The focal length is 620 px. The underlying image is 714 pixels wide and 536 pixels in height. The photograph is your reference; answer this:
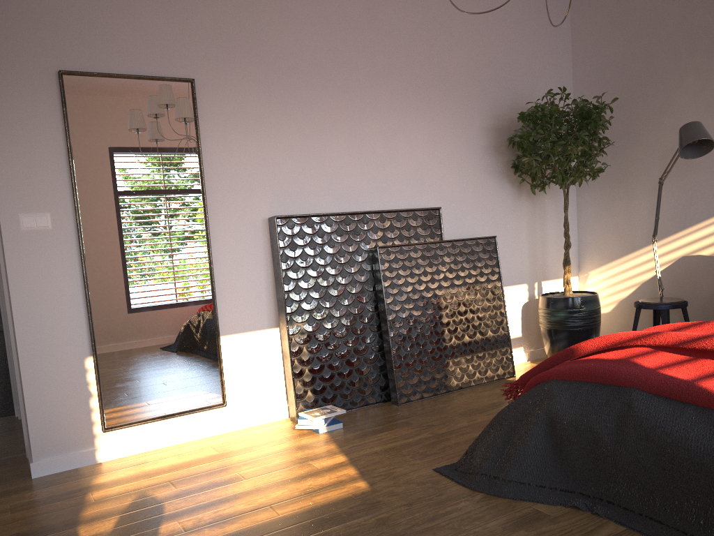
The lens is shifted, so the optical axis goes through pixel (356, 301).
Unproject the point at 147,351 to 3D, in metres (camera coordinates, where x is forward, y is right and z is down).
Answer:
(3.37, -1.14, 0.27)

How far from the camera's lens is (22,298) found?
3056mm

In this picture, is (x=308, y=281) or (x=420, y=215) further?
(x=420, y=215)

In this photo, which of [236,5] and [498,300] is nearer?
[236,5]

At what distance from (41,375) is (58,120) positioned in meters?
1.28

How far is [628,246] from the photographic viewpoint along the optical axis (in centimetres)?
473

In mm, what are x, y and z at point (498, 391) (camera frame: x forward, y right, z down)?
(4095, 936, 591)

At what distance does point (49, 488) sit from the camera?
2.97 meters

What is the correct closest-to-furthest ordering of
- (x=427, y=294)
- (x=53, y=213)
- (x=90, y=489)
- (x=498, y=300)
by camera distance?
(x=90, y=489), (x=53, y=213), (x=427, y=294), (x=498, y=300)

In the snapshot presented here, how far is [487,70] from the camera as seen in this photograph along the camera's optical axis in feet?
14.8

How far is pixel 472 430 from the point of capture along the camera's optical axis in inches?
132

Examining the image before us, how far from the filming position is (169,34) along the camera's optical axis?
132 inches

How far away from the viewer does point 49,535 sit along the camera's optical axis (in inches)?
97.1

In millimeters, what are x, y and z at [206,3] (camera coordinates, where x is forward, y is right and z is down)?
(3435, -836, -1657)

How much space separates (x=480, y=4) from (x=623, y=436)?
345 centimetres

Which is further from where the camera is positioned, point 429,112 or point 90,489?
point 429,112

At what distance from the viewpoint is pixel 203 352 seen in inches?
139

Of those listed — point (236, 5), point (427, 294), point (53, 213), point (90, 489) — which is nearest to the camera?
point (90, 489)

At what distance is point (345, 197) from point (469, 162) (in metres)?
1.08

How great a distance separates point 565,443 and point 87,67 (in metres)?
2.89

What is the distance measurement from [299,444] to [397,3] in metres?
2.90

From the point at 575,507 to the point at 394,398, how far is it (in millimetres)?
1684

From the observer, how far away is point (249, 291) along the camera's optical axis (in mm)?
3663
